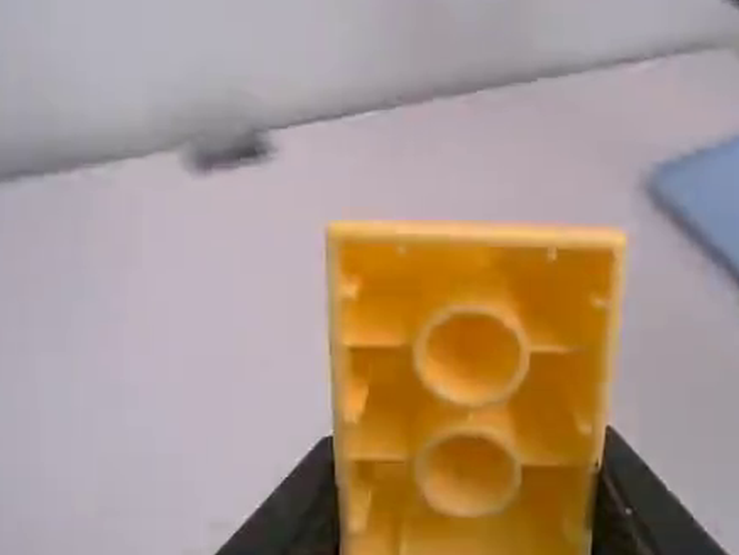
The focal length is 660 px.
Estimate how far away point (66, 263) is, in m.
0.40
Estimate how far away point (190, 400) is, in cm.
36.8
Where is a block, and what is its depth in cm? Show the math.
Position in the image: (474, 334)
Edge pixels: (333, 401), (605, 407)
Apparent size = √((605 − 333)² + (407 − 401)²) = 272 px
Real size ≈ 3.2 cm
Distance = focal length × real size / apparent size = 660 × 3.2 / 272 = 7.8 cm
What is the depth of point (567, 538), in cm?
8.1
